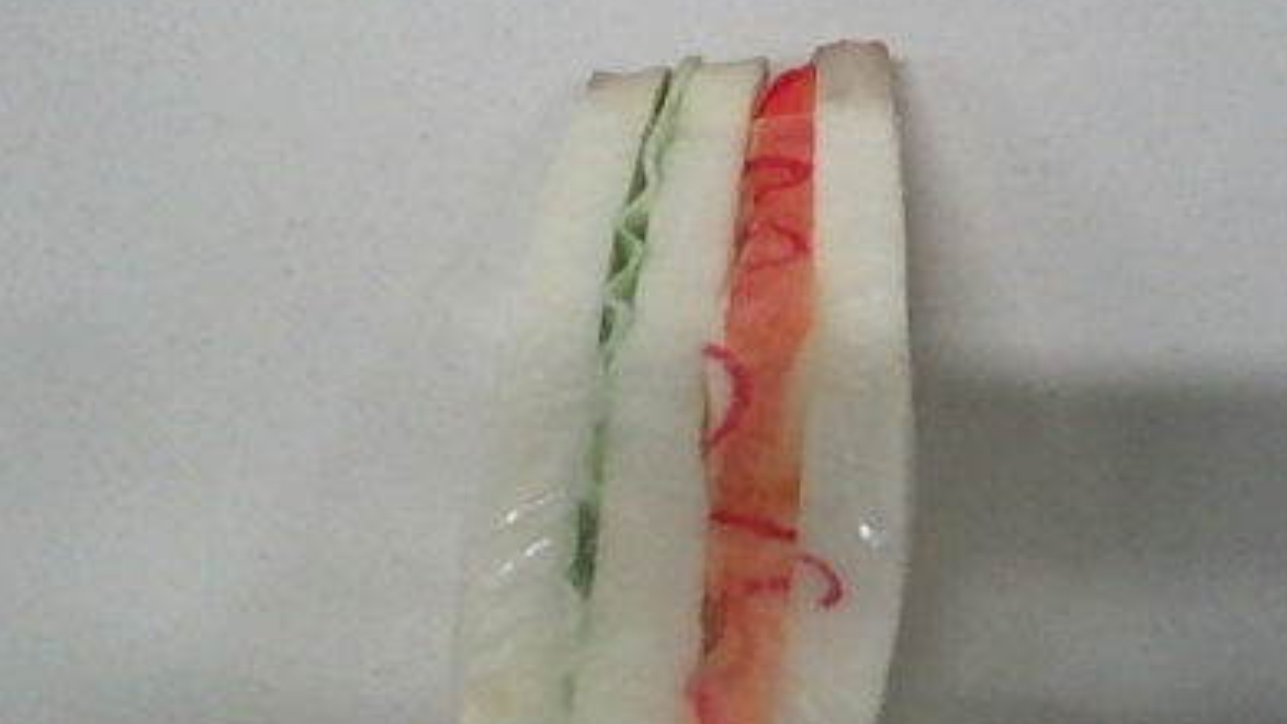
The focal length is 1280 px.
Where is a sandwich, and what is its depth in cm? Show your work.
Position in the image: (692, 597)
Edge pixels: (464, 606), (898, 628)
Size in the image = sqrt((898 - 464)**2 + (628 - 606)**2) = 435 px
Actual size ~ 4.9 cm
Distance from the camera = focal length * actual size / size in the image = 1280 * 4.9 / 435 = 14.4 cm
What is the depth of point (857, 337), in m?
0.160
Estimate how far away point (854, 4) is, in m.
0.191
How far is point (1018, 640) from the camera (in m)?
0.209
